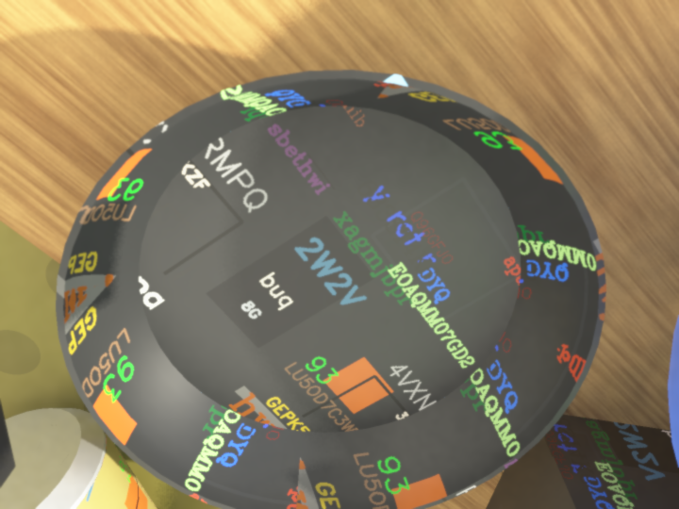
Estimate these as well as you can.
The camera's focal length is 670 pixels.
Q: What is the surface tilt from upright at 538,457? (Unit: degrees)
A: 0
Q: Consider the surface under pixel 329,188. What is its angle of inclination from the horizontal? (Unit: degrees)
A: 0
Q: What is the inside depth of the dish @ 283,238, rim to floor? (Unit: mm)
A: 20
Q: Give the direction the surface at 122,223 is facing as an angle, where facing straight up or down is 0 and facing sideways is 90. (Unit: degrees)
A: 58
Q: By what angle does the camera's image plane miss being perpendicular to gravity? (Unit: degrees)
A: 29
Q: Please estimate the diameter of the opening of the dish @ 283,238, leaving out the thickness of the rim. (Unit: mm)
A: 114
